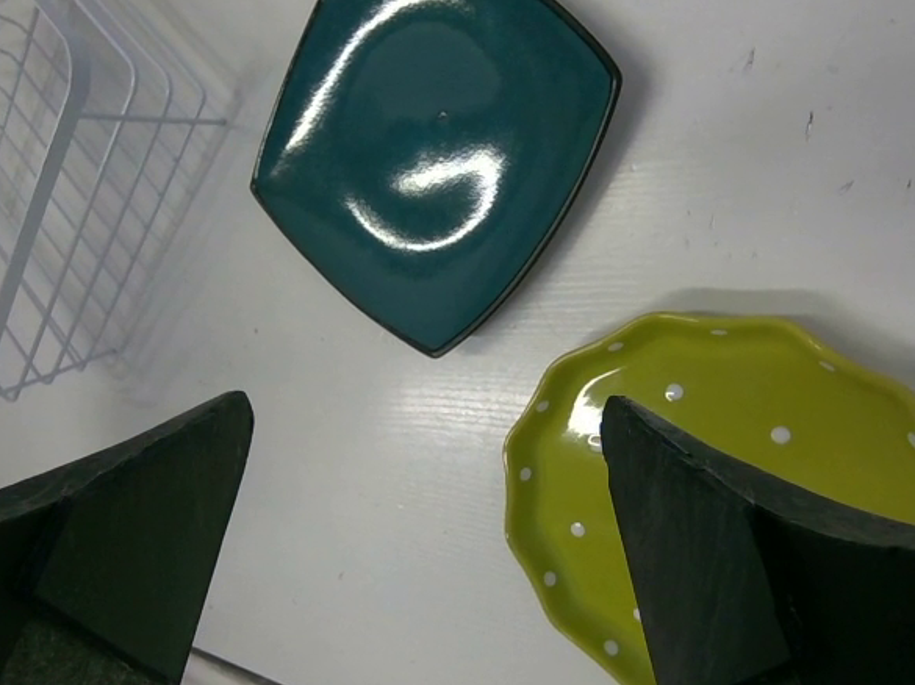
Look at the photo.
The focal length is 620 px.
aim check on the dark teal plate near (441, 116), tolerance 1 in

No.

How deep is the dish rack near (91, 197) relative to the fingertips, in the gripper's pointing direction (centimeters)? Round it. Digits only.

31

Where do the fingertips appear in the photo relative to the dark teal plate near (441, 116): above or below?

Below.

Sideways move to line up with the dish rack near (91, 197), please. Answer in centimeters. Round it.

left by 28

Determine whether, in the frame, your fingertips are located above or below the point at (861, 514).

Above.

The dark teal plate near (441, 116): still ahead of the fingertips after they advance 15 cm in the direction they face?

Yes.

